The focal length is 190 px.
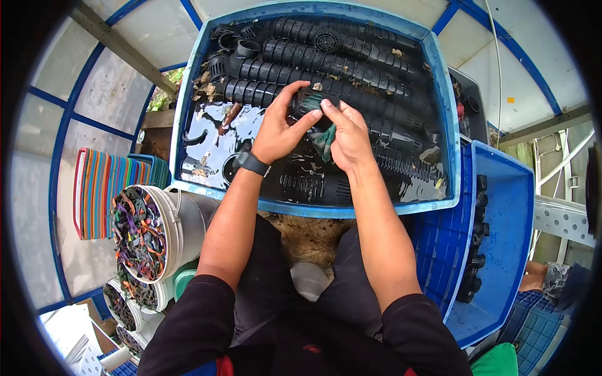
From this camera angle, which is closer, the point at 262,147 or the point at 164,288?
the point at 262,147

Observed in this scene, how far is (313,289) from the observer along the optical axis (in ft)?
1.93

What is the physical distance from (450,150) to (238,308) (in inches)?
27.18

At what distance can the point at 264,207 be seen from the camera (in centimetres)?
41.7

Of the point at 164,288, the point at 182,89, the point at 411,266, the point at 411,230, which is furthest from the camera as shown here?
the point at 411,230

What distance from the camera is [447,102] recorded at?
401 millimetres

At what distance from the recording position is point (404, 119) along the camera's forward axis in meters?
0.46

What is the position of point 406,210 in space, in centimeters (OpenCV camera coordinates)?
(23.8, 4.7, 41.4)

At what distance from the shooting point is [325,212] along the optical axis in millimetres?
420

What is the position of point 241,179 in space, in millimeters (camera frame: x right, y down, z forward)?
(-108, -18, 307)

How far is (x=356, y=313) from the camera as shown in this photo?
347 millimetres

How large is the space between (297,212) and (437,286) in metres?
0.56

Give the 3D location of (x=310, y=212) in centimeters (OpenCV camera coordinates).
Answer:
(0.9, 4.8, 41.6)

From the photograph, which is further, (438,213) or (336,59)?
(438,213)

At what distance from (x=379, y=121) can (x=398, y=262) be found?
0.34 m

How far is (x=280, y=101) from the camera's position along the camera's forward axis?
0.29m

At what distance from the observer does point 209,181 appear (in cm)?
43.3

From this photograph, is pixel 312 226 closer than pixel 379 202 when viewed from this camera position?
No

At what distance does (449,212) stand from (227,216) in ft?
2.15

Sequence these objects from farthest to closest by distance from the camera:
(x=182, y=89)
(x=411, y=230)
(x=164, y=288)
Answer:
(x=411, y=230), (x=164, y=288), (x=182, y=89)

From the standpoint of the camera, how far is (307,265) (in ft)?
2.72

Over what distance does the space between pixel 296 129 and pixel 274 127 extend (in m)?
0.04

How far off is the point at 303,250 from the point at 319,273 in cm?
13.8
